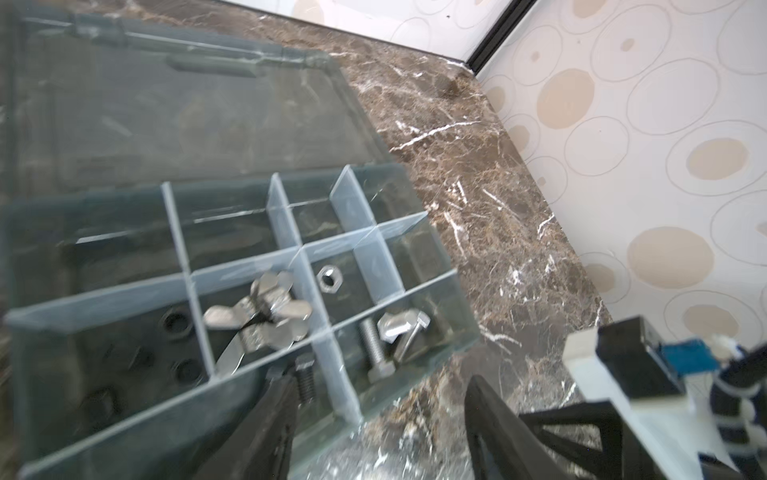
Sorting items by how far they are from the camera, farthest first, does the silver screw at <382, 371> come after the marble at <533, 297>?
yes

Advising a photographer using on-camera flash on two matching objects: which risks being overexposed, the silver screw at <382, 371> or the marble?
the silver screw

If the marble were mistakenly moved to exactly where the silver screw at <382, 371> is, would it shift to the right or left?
left

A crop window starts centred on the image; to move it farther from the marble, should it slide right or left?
left

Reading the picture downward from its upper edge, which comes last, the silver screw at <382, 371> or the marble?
the silver screw

